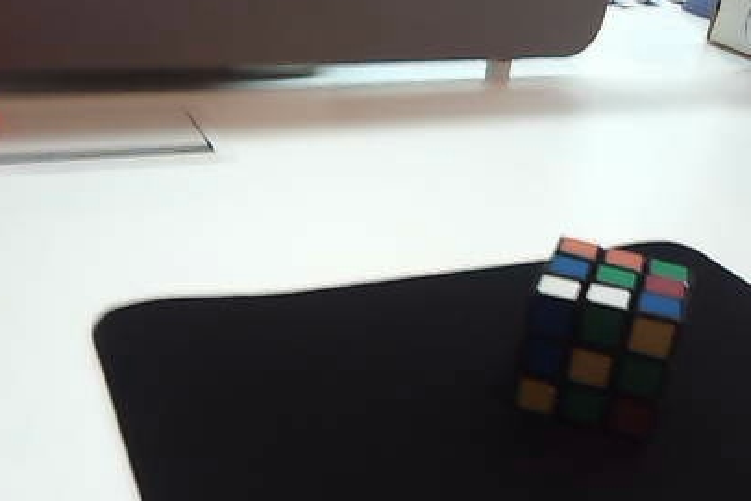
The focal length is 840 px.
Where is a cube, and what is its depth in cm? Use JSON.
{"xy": [605, 307], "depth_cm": 33.2}
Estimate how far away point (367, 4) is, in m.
0.72
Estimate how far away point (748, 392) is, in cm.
39.3
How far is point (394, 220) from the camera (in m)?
0.53
